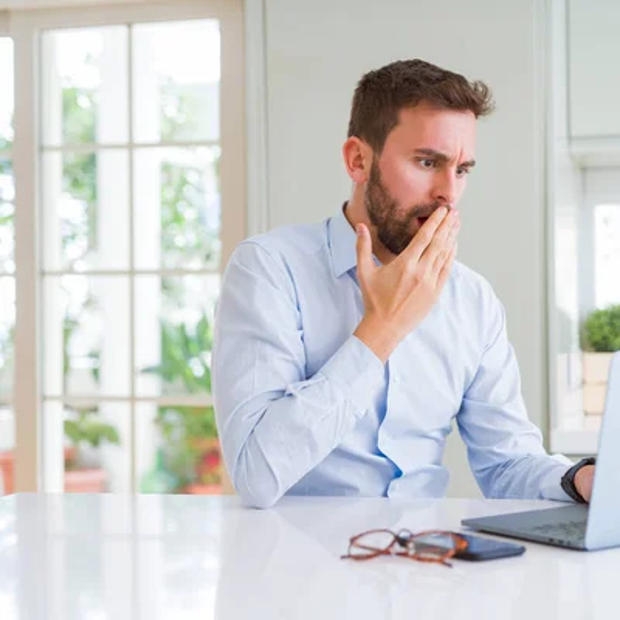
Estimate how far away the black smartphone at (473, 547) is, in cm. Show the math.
Opposite edges: (419, 536), (520, 555)
Physical span across the line of sight ≈ 11.7 cm
Span in pixels = √((520 − 419)² + (555 − 536)²) = 103 px
Focal length ≈ 1100 px
Depth = focal length × physical span / span in pixels = 1100 × 11.7 / 103 = 125.0 cm
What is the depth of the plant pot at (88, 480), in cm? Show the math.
Opposite edges: (64, 480), (107, 480)
Physical span across the line of sight ≈ 13.8 cm
Span in pixels = 107 − 64 = 43 px
Depth = focal length × physical span / span in pixels = 1100 × 13.8 / 43 = 353.0 cm
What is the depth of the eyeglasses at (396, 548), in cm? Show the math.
Opposite edges: (349, 538), (467, 546)
Physical span across the line of sight ≈ 13.5 cm
Span in pixels = √((467 − 349)² + (546 − 538)²) = 118 px
Depth = focal length × physical span / span in pixels = 1100 × 13.5 / 118 = 125.8 cm
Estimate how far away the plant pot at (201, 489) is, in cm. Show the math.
Opposite edges: (184, 489), (223, 489)
Physical span across the line of sight ≈ 12.6 cm
Span in pixels = 223 − 184 = 39 px
Depth = focal length × physical span / span in pixels = 1100 × 12.6 / 39 = 355.4 cm
